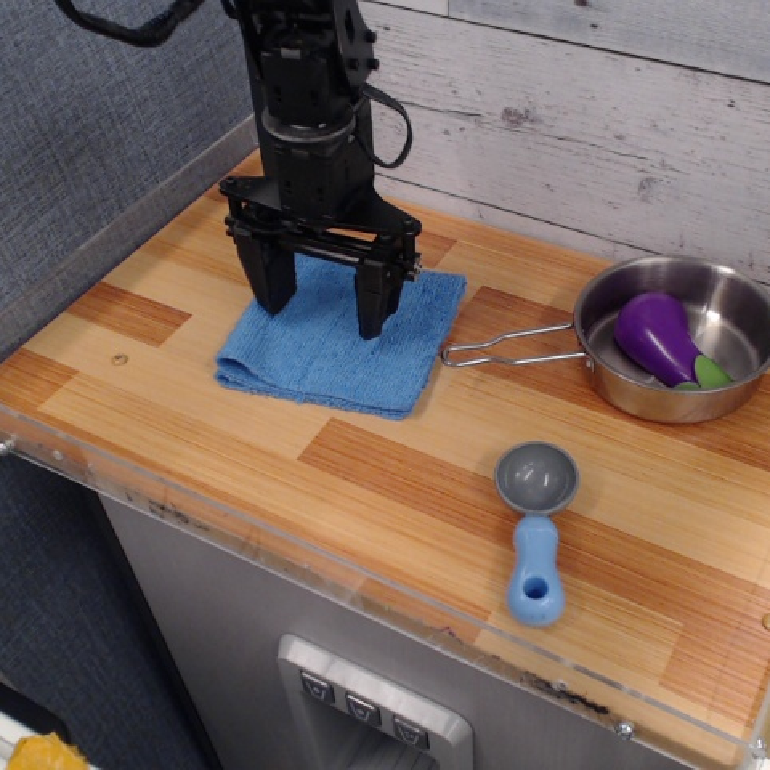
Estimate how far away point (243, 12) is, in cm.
38.8
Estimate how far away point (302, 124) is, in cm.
41.5
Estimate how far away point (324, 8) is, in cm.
42.1
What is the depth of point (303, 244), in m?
0.469
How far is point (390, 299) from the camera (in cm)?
49.0
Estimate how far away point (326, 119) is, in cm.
41.1
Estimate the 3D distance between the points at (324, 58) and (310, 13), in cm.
3.8
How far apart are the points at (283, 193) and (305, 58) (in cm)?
7.0
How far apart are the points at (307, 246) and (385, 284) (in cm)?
4.6
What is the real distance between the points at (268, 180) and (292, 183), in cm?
3.5
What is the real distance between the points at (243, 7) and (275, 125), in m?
0.049
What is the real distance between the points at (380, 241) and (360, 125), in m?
0.053
